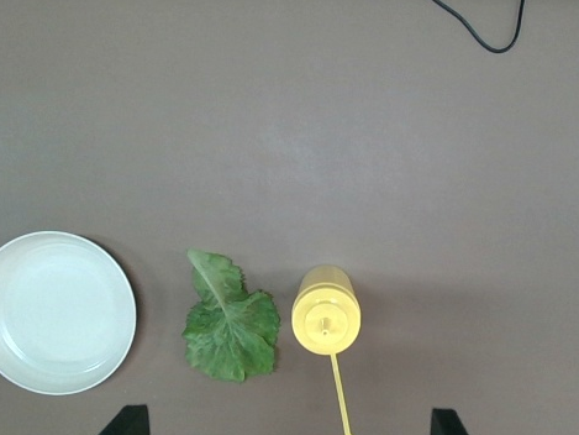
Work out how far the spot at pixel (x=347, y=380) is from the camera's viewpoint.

57.7 centimetres

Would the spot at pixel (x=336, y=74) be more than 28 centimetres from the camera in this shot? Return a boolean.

true

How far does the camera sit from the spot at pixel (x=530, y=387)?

55.9 centimetres

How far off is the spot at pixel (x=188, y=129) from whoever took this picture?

59.3 centimetres

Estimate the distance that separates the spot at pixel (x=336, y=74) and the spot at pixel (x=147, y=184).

26.4 centimetres

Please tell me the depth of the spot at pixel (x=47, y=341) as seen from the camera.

60.1 centimetres

